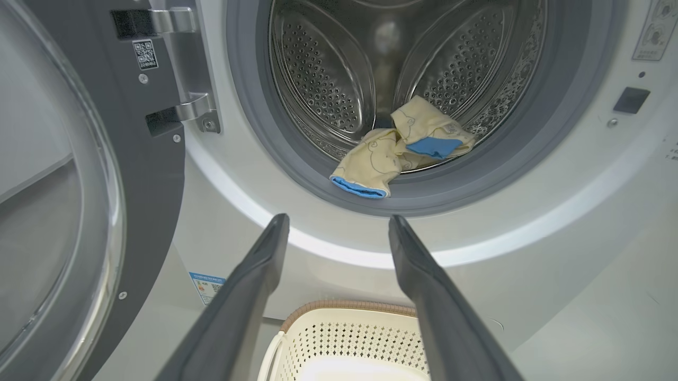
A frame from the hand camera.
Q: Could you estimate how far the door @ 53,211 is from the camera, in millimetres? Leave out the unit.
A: 163
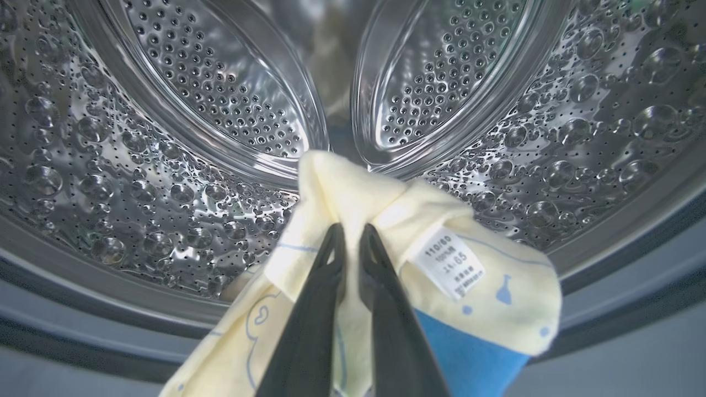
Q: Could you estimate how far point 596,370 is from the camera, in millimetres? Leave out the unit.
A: 106
